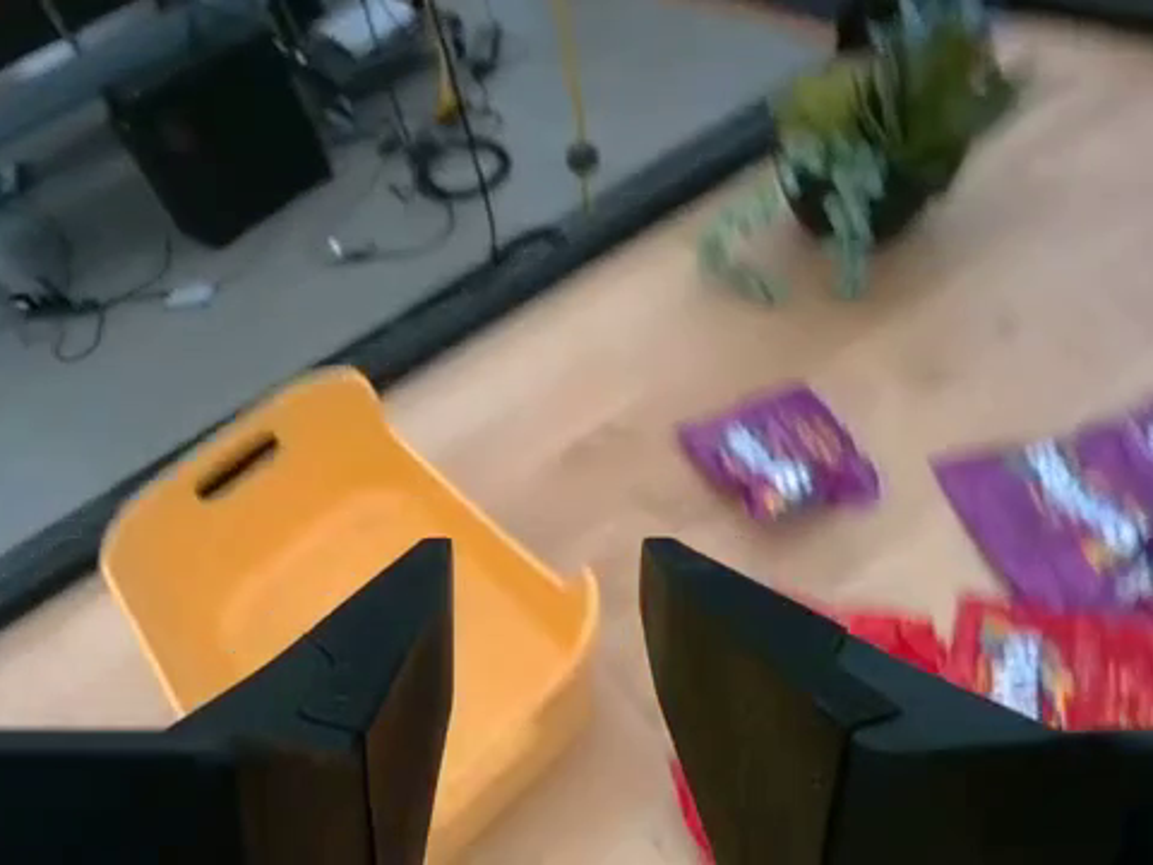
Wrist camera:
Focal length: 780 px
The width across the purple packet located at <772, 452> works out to 0.062m.
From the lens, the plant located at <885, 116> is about 0.376m away.
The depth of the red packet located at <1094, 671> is 0.258m.
